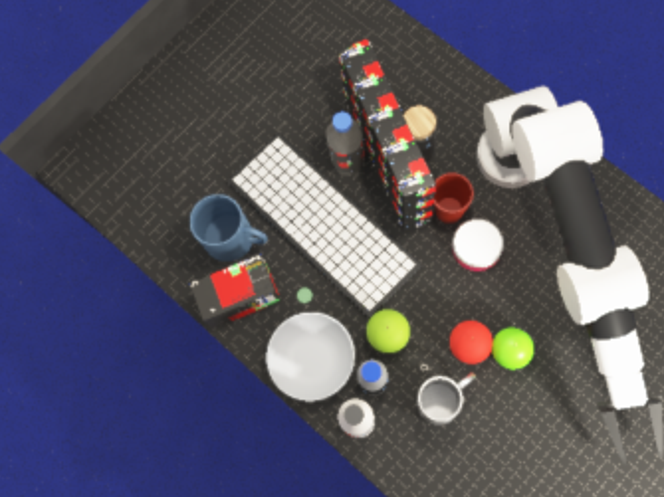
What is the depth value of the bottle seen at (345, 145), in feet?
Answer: 4.5 ft
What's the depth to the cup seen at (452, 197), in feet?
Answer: 4.8 ft
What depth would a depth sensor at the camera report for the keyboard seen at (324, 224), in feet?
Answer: 4.8 ft
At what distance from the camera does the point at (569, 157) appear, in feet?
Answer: 3.8 ft
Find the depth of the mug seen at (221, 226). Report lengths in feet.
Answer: 4.9 ft
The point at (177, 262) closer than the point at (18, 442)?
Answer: yes
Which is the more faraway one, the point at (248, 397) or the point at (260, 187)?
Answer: the point at (248, 397)
